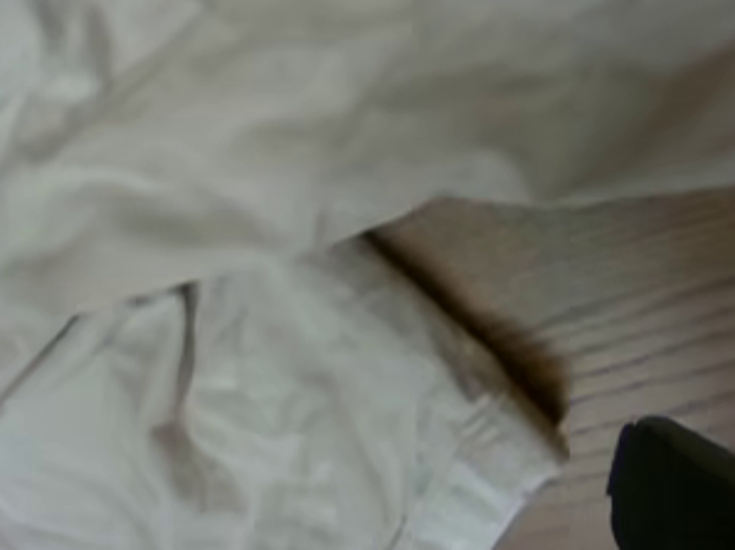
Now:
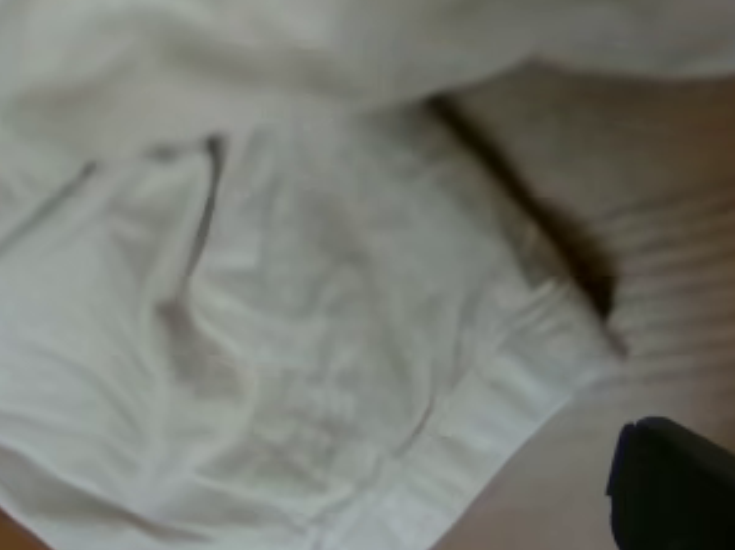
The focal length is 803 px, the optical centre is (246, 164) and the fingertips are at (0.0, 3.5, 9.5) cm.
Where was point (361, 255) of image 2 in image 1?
[324, 376]
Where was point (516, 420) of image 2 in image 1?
[482, 523]
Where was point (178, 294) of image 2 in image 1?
[173, 418]
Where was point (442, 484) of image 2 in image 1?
out of view
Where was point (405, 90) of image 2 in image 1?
[325, 236]
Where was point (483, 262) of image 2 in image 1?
[424, 379]
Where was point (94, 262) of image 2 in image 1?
[101, 390]
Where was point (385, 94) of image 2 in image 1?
[309, 241]
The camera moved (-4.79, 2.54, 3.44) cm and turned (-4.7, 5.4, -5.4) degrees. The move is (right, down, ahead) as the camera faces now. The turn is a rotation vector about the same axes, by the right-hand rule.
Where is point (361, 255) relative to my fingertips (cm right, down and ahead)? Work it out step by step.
In image 1: (324, 376)
Lens distortion: small
Without the rotation = (324, 376) rotated by (4.7, -5.4, 5.4) degrees = (231, 309)
Shift in x = 231 - 361 = -130 px
Pixels from centre = 231 - 246 = -15 px
Depth = (focal length * move right - pixels from centre * move ahead) / shift = (803 * (-4.79) - (-15) * 3.44) / (-130) = (-3846.37 - (-51.6)) / (-130) = -3794.77 / (-130) = 29.2 cm
Right of the camera = (x - centre x) * depth / focal length = (361 - 246) * 29.2 / 803 = 4.2 cm
Down from the camera = (y - centre y) * depth / focal length = (255 - 164) * 29.2 / 803 = 3.3 cm
From the fingertips = (right, down, depth) - fingertips = (4.2, 3.3, 29.2) - (0.0, 3.5, 9.5) = (4.2, -0.2, 19.7) cm
Between the fingers? no
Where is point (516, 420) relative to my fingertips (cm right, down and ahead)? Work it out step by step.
In image 1: (482, 523)
Lens distortion: small
Without the rotation = (482, 523) rotated by (4.7, -5.4, 5.4) degrees = (366, 456)
Shift in x = 366 - 516 = -150 px
Pixels from centre = 366 - 246 = 120 px
Depth = (focal length * move right - pixels from centre * move ahead) / shift = (803 * (-4.79) - 120 * 3.44) / (-150) = (-3846.37 - 412.8) / (-150) = -4259.17 / (-150) = 28.4 cm
Right of the camera = (x - centre x) * depth / focal length = (516 - 246) * 28.4 / 803 = 9.5 cm
Down from the camera = (y - centre y) * depth / focal length = (420 - 164) * 28.4 / 803 = 9.1 cm
From the fingertips = (right, down, depth) - fingertips = (9.5, 9.1, 28.4) - (0.0, 3.5, 9.5) = (9.5, 5.6, 18.9) cm
Between the fingers? no
